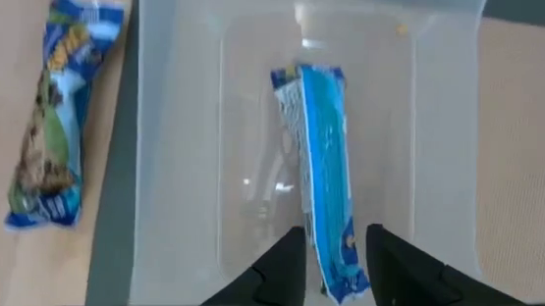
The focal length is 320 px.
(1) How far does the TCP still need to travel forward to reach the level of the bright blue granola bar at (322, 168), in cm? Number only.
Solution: 3.4
